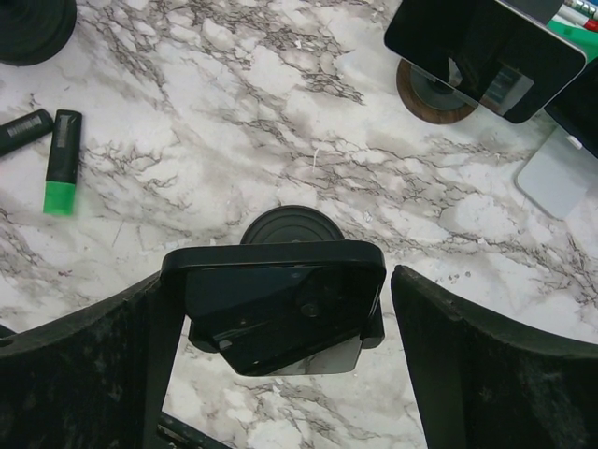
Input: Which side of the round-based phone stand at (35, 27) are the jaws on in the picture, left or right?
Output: Right
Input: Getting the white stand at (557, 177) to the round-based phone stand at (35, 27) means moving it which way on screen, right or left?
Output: Left
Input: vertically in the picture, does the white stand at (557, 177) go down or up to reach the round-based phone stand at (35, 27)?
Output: Up
